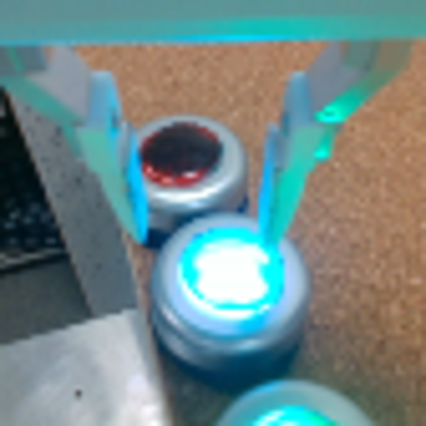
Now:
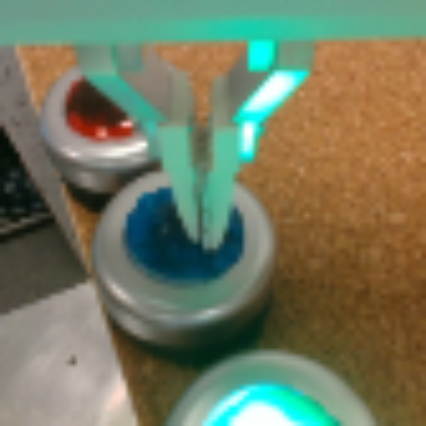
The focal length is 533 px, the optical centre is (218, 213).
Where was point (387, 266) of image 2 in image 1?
[404, 322]
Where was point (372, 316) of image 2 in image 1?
[388, 365]
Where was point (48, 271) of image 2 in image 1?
[53, 306]
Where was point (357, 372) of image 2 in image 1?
[372, 413]
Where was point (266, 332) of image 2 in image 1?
[293, 368]
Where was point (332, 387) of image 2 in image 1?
[354, 417]
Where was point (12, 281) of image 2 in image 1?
[17, 312]
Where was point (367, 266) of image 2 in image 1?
[386, 320]
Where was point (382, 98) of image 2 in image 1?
[407, 175]
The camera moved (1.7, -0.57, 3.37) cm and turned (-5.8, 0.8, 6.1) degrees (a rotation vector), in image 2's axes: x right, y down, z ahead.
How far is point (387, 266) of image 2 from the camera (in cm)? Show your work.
In image 1: (404, 322)
Lens distortion: small
Corrected for the turn = (404, 322) rotated by (5.8, -0.8, -6.1) degrees = (401, 247)
Parallax in y = 247 - 266 = -19 px
Pixels from centre = 247 - 213 = 34 px
Depth = (focal length × move down - pixels from centre × move ahead) / parallax = (533 × (-0.57) - 34 × 3.37) / (-19) = (-303.81 - 114.58) / (-19) = -418.39 / (-19) = 22.0 cm
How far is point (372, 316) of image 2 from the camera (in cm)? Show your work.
In image 1: (388, 365)
Lens distortion: small
Corrected for the turn = (388, 365) rotated by (5.8, -0.8, -6.1) degrees = (388, 290)
Parallax in y = 290 - 316 = -26 px
Pixels from centre = 290 - 213 = 77 px
Depth = (focal length × move down - pixels from centre × move ahead) / parallax = (533 × (-0.57) - 77 × 3.37) / (-26) = (-303.81 - 259.49) / (-26) = -563.3 / (-26) = 21.7 cm
